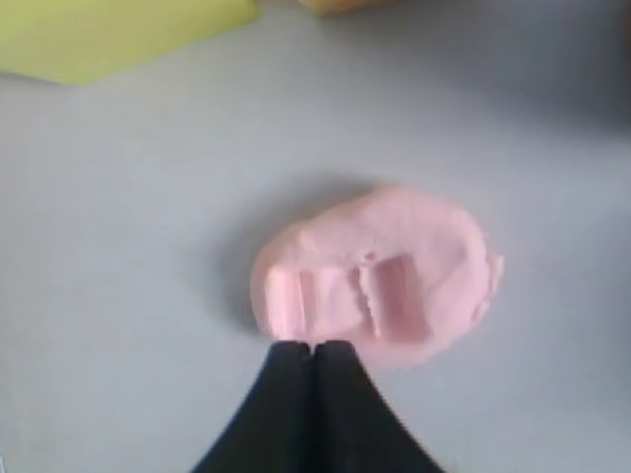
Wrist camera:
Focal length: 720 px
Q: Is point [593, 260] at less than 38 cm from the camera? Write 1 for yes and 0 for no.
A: 1
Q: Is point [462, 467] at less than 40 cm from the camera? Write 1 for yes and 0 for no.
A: 1
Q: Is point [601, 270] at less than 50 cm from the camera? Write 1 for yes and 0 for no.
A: 1
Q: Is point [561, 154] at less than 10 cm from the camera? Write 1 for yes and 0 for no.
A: 0
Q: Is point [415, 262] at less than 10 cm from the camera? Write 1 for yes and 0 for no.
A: 0
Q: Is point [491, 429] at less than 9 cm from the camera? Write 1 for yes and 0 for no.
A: 0
